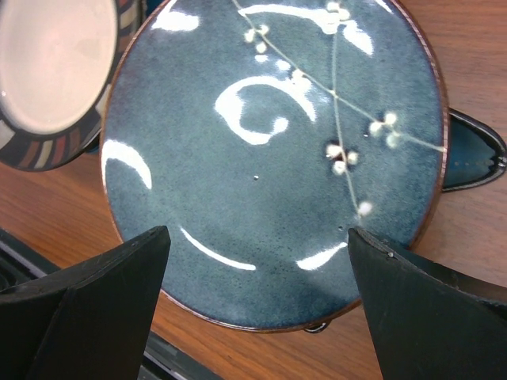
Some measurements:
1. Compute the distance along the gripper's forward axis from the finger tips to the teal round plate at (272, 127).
0.07 m
